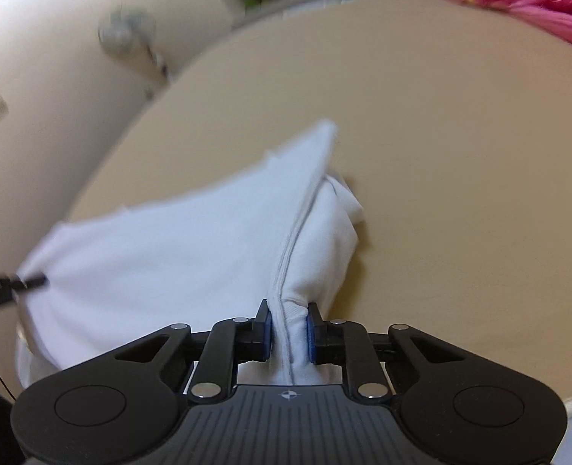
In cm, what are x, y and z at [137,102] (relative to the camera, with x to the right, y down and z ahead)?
(-121.5, -106.6, 192.7)

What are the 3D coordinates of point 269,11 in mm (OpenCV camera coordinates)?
(-135, -1629, 1631)

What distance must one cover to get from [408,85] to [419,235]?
0.273 metres

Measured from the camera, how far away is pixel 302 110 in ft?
1.328

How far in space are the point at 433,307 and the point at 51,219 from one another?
188.8cm

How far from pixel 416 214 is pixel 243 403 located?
0.214 metres

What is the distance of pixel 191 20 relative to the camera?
168.3cm

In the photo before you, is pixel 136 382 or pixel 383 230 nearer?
pixel 136 382

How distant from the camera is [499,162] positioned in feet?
0.710

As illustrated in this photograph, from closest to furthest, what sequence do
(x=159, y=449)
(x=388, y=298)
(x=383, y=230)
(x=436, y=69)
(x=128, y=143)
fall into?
(x=159, y=449) → (x=388, y=298) → (x=383, y=230) → (x=436, y=69) → (x=128, y=143)

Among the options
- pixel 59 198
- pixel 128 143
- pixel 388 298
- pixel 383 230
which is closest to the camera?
pixel 388 298

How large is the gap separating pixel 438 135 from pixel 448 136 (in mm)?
12

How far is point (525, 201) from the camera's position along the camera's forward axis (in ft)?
0.599

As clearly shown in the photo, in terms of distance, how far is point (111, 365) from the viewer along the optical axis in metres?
0.060

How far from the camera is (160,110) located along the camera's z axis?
32.06 inches

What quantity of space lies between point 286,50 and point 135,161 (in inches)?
19.68

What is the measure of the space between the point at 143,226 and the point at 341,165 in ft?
0.718

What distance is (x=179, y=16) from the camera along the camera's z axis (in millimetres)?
1643

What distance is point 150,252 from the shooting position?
9.52 inches

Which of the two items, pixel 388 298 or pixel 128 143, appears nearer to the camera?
pixel 388 298

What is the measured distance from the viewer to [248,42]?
39.09 inches

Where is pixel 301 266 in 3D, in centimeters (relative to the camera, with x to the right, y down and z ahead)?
(0.8, 1.7, 14.0)

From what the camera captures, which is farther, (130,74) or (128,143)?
(130,74)
